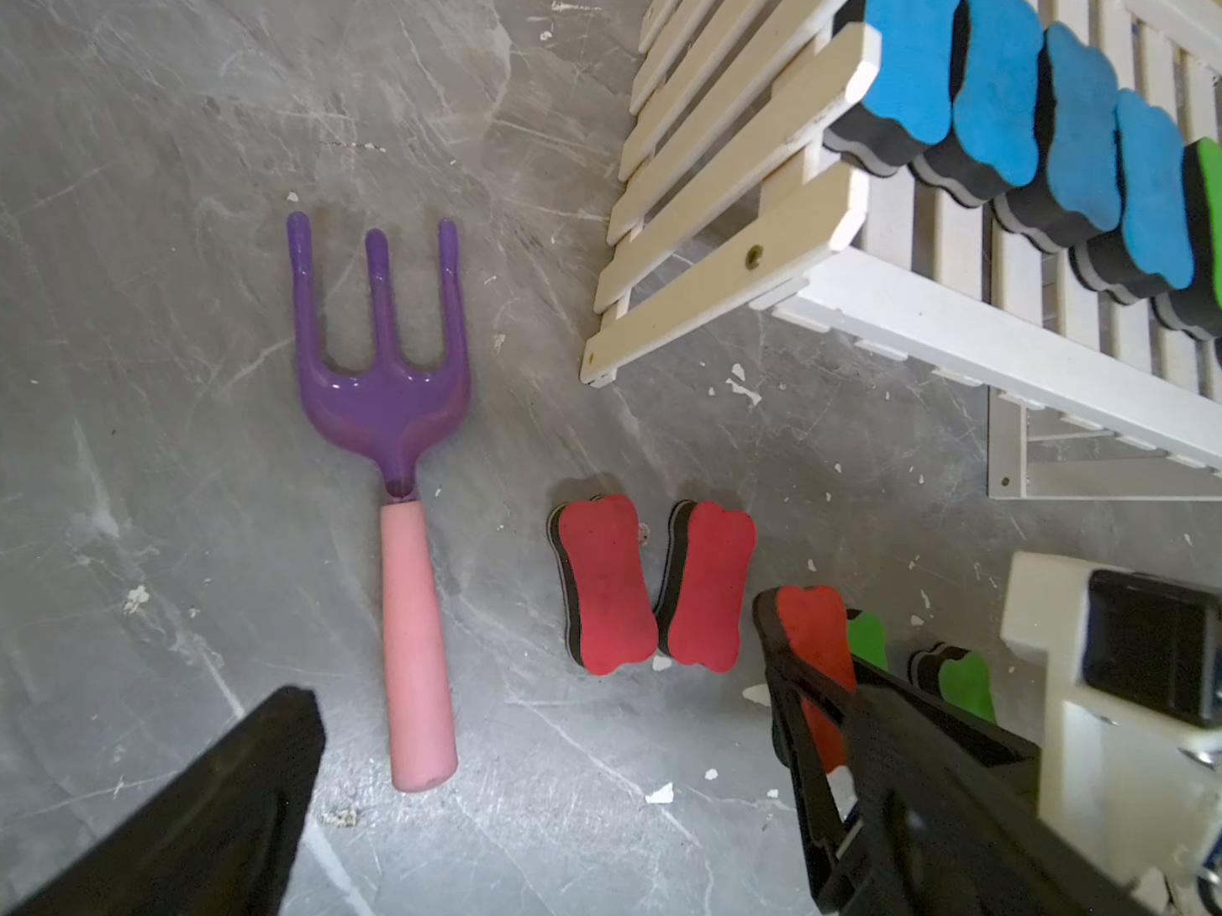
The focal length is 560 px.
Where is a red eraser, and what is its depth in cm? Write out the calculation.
Pixel: (590, 528)
Edge pixels: (563, 592), (643, 578)
Size in pixels = √((643 - 563)² + (592 - 578)²) = 81 px
Real size ≈ 3.7 cm
Distance from the camera = focal length × real size / size in pixels = 560 × 3.7 / 81 = 25.6 cm
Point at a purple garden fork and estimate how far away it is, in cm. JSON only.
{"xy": [394, 408], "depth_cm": 24.3}
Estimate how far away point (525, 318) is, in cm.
27.9
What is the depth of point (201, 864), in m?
0.074
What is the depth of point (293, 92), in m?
0.258
